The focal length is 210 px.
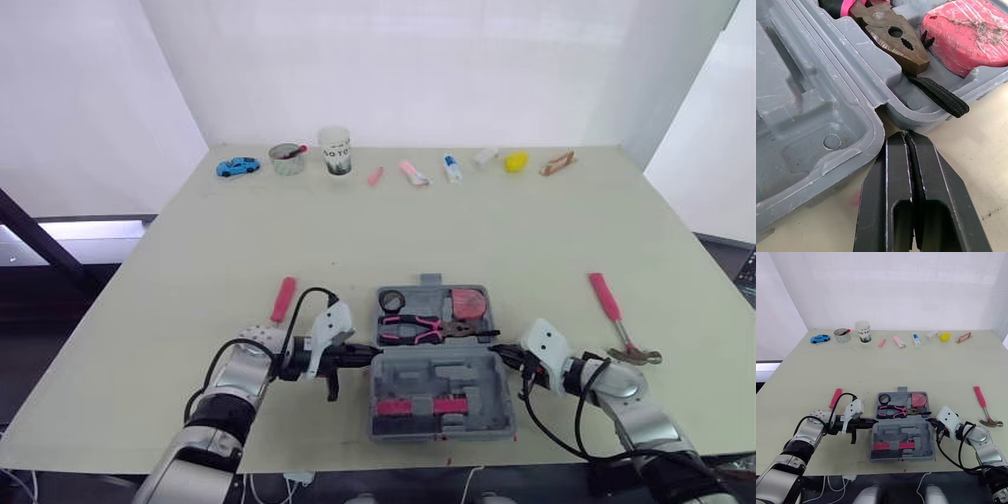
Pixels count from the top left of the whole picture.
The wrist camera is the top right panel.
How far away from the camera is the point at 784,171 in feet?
0.298

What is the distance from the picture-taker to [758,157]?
91 mm

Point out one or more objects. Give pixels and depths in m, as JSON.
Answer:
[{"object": "pink tape measure", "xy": [973, 34], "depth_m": 0.110}]

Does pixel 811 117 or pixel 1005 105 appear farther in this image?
pixel 1005 105

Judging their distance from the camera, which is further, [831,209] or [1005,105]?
[1005,105]

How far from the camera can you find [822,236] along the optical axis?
0.090 metres

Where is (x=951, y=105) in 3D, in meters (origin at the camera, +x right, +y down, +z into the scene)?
(0.030, -0.009, 0.089)

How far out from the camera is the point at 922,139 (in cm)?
8.9

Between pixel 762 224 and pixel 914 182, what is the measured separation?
4.9 cm

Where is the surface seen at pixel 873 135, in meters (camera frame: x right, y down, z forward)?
(-0.003, 0.004, 0.082)

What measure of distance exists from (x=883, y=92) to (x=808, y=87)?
0.040 m

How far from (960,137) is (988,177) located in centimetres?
2.7

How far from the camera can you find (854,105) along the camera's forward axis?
0.291 ft

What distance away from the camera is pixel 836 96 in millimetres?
97

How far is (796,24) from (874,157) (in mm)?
83

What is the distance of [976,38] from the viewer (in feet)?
0.356

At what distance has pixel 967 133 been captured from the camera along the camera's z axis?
0.405ft

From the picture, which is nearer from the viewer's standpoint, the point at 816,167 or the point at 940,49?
the point at 816,167
